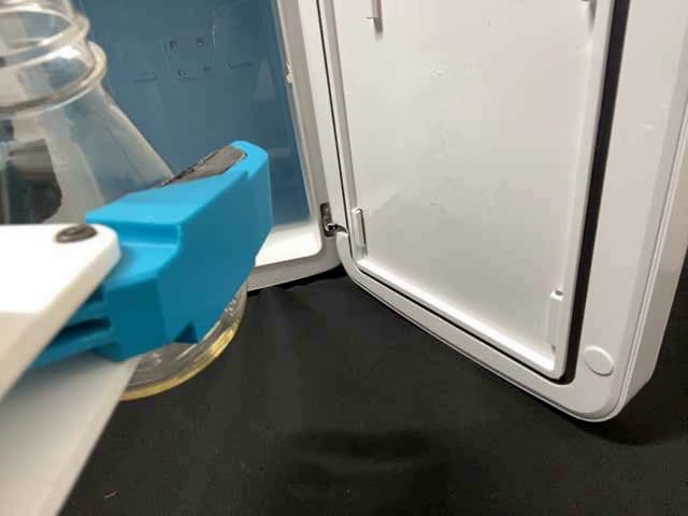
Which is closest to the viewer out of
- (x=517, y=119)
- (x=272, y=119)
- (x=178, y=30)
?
(x=517, y=119)

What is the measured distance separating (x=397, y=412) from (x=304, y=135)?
9.27 inches

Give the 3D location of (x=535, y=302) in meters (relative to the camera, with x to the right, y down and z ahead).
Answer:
(0.112, 0.025, 0.270)

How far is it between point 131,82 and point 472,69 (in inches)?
17.64

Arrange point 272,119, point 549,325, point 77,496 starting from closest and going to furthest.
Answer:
point 549,325 → point 77,496 → point 272,119

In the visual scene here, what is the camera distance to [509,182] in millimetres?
253

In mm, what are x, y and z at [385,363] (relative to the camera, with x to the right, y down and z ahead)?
(34, 79, 352)

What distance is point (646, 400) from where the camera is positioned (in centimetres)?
29.1

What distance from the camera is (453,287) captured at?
32.7cm

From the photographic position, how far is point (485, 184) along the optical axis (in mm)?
267

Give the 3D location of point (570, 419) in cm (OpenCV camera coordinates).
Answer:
(14.0, 9.8, 28.8)

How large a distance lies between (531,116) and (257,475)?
0.254 metres

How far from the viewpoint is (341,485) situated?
27.3cm

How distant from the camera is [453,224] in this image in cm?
30.2

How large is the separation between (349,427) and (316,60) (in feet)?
0.872

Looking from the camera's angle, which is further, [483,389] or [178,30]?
[178,30]

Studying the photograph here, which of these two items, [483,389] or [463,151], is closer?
[463,151]

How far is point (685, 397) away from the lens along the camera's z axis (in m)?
0.289

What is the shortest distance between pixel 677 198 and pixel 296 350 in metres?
0.273

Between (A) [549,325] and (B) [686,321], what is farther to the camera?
(B) [686,321]

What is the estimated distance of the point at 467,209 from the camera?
287 millimetres

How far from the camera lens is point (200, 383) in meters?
0.365

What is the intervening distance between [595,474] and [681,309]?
171 millimetres
